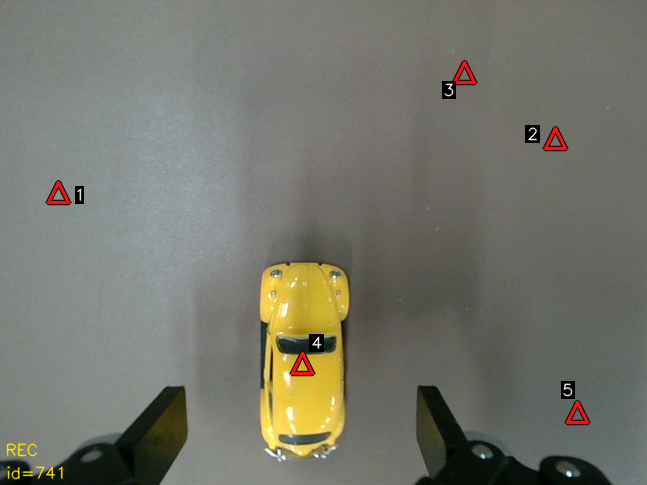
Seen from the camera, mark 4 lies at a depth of 19.2 cm.
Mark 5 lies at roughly 25.2 cm from the camera.
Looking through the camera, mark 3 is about 22.6 cm away.
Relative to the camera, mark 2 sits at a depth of 23.7 cm.
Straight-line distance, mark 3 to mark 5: 22.7 cm.
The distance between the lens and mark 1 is 20.1 cm.
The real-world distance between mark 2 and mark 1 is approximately 28.3 cm.
